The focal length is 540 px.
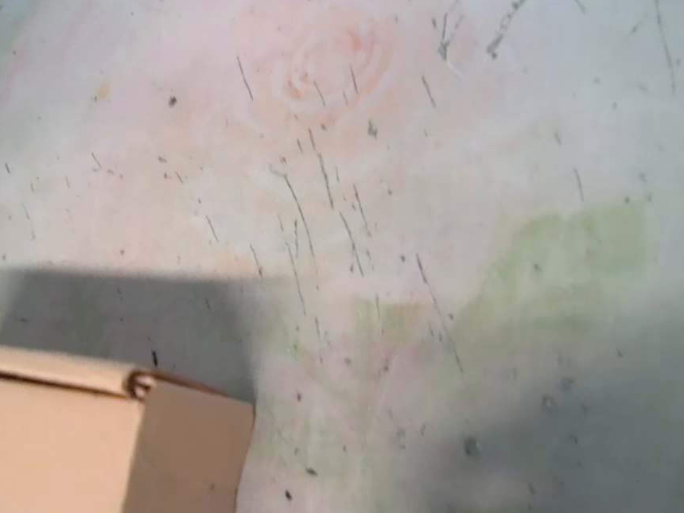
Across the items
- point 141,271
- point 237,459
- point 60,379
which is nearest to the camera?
point 60,379

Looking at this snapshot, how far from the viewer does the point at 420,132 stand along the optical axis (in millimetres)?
161

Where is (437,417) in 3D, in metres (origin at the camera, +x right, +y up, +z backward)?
(0.024, -0.038, -0.132)

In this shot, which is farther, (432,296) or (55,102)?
(55,102)

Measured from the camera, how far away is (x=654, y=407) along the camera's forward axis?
0.12m

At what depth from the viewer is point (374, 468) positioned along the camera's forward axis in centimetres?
13.3

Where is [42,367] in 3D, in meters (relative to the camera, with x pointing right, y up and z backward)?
(-0.068, -0.024, -0.119)

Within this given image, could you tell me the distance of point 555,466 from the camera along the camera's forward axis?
0.12 meters

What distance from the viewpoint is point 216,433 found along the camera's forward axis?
5.24 inches

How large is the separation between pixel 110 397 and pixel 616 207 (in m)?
0.13

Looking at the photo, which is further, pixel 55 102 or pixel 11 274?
pixel 55 102

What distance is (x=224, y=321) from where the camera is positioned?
161 millimetres

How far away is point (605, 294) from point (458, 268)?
0.117 feet

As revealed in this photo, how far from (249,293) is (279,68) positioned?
0.07 meters

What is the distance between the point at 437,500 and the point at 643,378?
5.4cm

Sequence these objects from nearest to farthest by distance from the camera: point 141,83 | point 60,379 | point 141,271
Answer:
point 60,379 < point 141,271 < point 141,83

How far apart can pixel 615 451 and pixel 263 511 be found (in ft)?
0.29

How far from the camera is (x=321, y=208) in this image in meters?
0.16

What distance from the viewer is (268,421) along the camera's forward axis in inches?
5.74

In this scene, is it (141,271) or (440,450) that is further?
(141,271)

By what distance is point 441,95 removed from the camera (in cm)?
16.3

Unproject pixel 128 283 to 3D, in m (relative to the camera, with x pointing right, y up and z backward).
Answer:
(-0.071, -0.009, -0.178)
